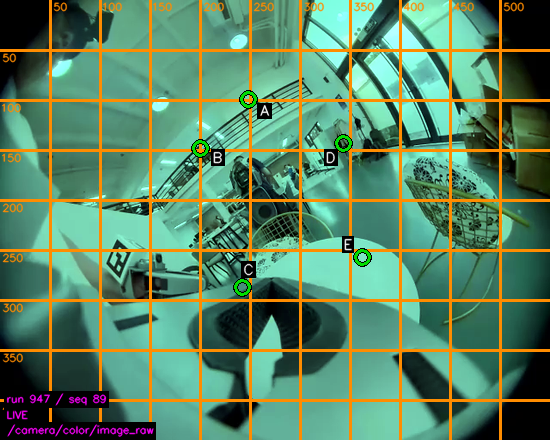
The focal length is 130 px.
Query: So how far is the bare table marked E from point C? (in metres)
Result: 0.35 m.
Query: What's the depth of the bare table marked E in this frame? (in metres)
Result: 0.31 m.
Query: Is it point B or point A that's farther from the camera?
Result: Point B.
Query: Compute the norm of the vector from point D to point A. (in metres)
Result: 3.53 m.
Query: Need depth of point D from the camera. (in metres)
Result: 3.52 m.
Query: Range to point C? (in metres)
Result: 0.09 m.
